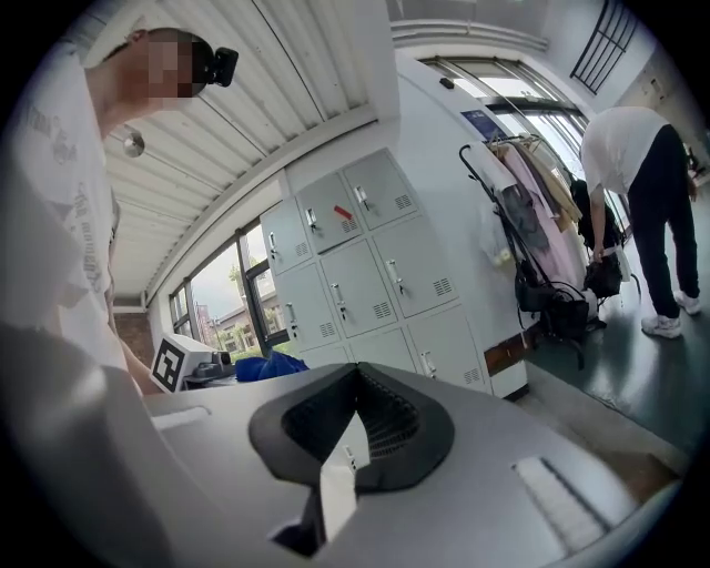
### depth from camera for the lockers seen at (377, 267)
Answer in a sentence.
The estimated depth of the lockers seen at (377, 267) from the camera is 77.5 cm.

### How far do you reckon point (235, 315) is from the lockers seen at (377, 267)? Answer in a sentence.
The Euclidean distance from point (235, 315) to the lockers seen at (377, 267) measures 214.4 cm.

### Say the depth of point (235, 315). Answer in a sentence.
Point (235, 315) appears at a camera distance of 194.5 cm.

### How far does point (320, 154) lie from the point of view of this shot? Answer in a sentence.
Measured from the camera, point (320, 154) is 142.7 cm away.

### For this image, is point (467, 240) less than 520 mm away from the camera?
No.

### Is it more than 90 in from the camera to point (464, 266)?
No.

